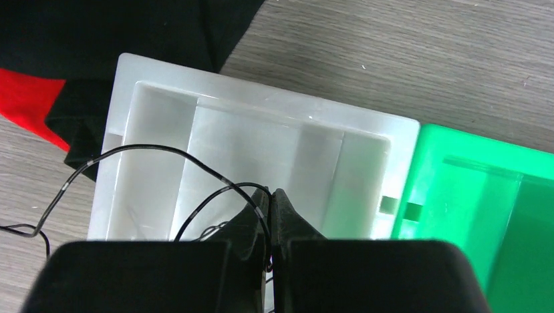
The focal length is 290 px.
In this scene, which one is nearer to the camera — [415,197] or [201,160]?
[415,197]

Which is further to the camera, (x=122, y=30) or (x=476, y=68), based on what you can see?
(x=476, y=68)

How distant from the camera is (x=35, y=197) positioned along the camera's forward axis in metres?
0.194

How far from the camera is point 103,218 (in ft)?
0.381

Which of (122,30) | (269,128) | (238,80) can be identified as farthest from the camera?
(269,128)

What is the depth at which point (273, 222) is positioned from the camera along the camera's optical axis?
0.322ft

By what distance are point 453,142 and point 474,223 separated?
4.46 inches

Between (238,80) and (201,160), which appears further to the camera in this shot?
(201,160)

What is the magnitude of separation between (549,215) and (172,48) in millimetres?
235

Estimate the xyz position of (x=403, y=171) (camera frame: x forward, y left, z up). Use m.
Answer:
(0.114, -0.050, -0.006)

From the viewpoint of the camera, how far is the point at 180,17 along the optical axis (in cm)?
15.2

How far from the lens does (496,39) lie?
0.185 metres

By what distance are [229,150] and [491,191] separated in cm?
17.4

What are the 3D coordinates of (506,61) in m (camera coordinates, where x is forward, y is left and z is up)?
(0.186, -0.148, 0.061)

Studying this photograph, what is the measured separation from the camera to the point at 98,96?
16.4cm

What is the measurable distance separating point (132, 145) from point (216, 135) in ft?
0.229

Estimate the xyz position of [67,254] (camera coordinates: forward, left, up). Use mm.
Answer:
(33, 24, -12)

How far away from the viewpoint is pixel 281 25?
185 millimetres

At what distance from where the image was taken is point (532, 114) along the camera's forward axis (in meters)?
0.189

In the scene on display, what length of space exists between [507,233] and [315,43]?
0.580 ft

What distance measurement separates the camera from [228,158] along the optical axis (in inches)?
7.31

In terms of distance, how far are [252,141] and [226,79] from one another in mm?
75

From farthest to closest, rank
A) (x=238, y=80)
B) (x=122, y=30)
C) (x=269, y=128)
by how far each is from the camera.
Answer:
(x=269, y=128), (x=122, y=30), (x=238, y=80)
